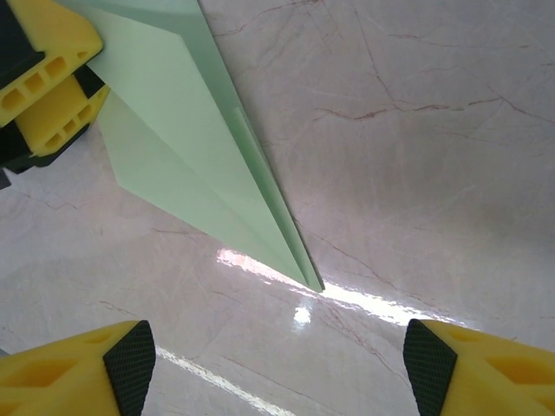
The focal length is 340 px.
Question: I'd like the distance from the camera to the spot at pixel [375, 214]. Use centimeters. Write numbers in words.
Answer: fifteen centimetres

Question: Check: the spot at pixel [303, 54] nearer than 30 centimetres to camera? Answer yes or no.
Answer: yes

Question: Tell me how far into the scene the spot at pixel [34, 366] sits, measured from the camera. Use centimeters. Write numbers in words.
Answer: seven centimetres

